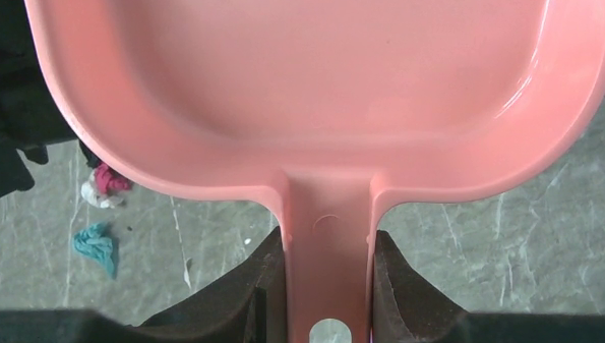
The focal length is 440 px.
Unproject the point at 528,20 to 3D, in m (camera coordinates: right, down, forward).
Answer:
(0.068, -0.046, 0.128)

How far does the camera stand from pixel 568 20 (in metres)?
0.12

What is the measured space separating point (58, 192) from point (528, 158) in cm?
60.5

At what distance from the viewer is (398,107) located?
5.48 inches

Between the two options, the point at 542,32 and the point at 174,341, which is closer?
the point at 174,341

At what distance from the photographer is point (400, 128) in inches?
5.52

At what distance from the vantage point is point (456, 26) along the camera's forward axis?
0.432ft

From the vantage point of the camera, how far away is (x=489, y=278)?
35.2 centimetres

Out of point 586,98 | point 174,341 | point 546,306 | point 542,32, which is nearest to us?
point 174,341

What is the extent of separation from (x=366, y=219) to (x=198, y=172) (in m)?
0.05

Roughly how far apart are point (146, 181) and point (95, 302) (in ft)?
1.65

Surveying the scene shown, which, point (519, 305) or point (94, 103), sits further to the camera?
point (519, 305)

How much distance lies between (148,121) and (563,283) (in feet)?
1.09

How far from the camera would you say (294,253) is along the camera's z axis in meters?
0.13

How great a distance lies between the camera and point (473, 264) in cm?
35.8

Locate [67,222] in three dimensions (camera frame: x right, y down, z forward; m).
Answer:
(-0.292, 0.064, 0.583)

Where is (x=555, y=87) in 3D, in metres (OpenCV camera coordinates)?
(0.072, -0.024, 0.119)

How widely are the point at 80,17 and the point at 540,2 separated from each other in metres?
0.13

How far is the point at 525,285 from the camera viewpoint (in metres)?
0.34

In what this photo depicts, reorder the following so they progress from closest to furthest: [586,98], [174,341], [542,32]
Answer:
[174,341] → [586,98] → [542,32]

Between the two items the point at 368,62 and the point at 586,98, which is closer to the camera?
the point at 586,98

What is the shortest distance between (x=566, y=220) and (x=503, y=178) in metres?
0.26

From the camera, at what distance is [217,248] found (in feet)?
1.57
